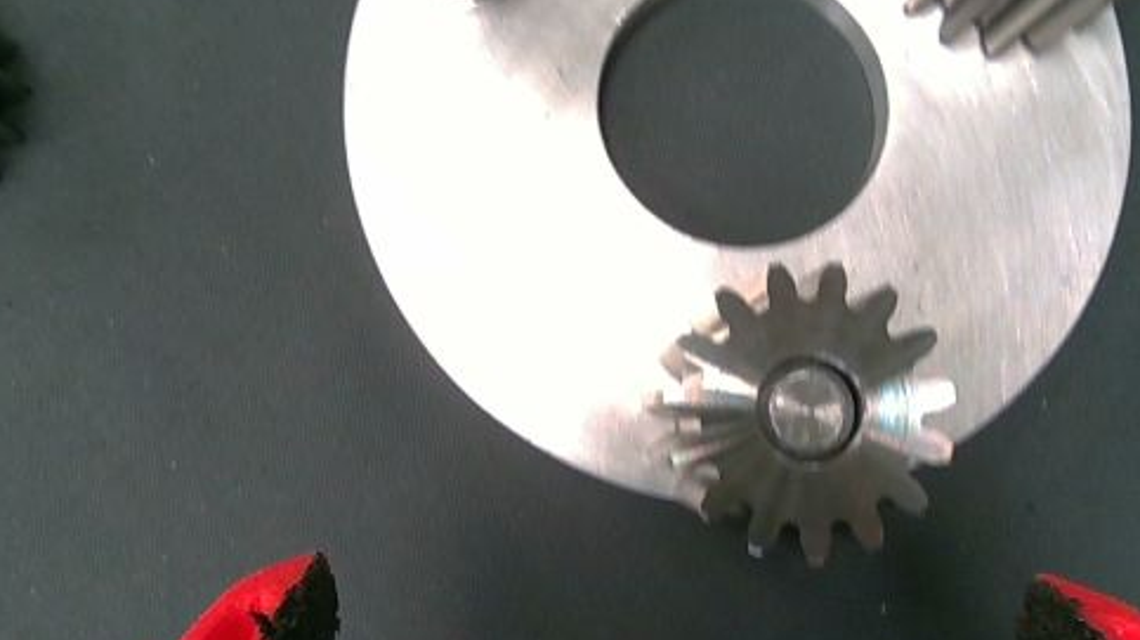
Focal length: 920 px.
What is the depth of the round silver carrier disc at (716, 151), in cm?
15.8
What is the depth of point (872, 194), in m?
0.156
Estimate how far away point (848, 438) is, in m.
0.127
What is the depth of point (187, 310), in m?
0.157
